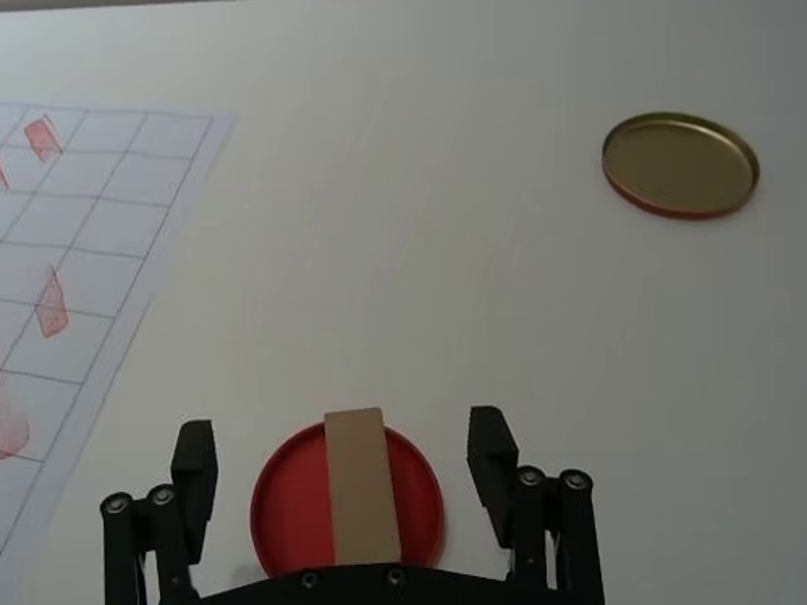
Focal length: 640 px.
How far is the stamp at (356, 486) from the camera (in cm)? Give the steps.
Physical size ≈ 1.8 cm
Endpoints: (330, 489), (392, 484)
Size in the image = √((392 − 330)² + (489 − 484)²) = 62 px
Distance from the camera = focal length × physical size ÷ size in the image = 640 × 1.8 ÷ 62 = 18.6 cm
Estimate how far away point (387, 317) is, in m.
0.259
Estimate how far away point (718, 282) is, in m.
0.251
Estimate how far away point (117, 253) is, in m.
0.295
